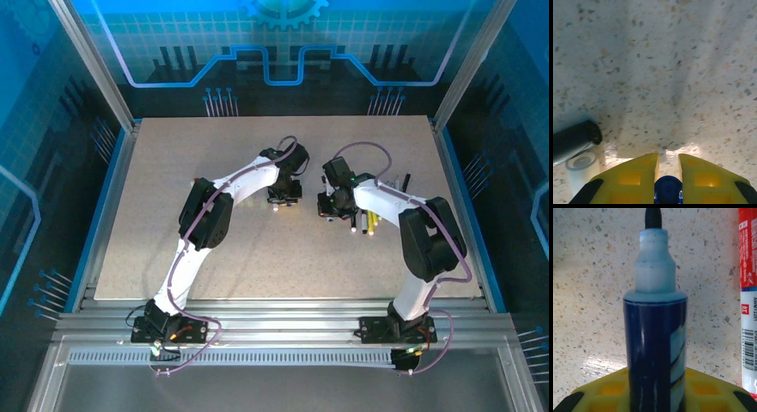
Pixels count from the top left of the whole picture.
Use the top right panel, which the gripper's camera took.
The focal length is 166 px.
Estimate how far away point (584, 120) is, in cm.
8.6
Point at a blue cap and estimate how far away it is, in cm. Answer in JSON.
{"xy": [668, 190], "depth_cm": 7.8}
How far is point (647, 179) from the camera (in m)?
0.06
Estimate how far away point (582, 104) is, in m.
0.08
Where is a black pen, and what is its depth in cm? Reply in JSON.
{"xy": [560, 146], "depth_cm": 7.5}
